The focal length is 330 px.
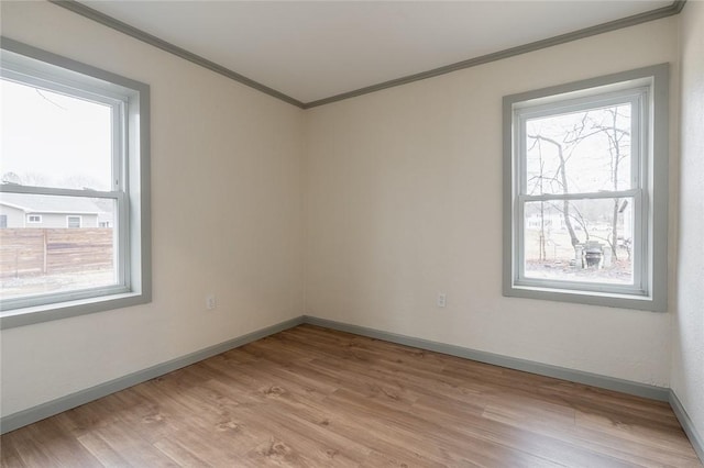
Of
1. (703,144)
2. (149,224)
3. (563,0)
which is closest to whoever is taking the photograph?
(703,144)

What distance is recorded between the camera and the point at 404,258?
10.8ft

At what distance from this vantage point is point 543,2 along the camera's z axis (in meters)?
2.15

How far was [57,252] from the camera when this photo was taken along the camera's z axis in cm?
225

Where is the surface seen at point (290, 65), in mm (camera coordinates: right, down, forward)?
(-560, -1550, 2998)

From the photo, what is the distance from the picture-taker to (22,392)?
1.96 m

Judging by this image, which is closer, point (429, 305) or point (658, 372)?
point (658, 372)

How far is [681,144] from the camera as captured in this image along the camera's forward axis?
210 cm

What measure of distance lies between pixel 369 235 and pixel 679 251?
7.88ft

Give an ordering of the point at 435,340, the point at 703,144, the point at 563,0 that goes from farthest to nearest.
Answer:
1. the point at 435,340
2. the point at 563,0
3. the point at 703,144

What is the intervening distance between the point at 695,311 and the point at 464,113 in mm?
2085

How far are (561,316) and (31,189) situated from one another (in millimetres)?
3828

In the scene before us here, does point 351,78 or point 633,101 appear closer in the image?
point 633,101

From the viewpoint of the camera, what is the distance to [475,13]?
2.25 meters

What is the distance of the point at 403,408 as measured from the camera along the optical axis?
2.14m

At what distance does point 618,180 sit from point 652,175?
23 centimetres

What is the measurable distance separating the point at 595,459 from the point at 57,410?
315 centimetres

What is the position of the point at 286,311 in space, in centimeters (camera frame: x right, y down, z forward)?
(-76, 91, 381)

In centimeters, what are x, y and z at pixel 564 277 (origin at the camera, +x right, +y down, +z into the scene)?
(174, 36, 267)

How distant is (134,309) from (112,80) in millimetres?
1674

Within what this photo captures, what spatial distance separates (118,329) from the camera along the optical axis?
2387mm

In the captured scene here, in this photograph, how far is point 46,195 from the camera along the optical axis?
7.10 feet

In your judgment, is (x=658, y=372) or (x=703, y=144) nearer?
(x=703, y=144)
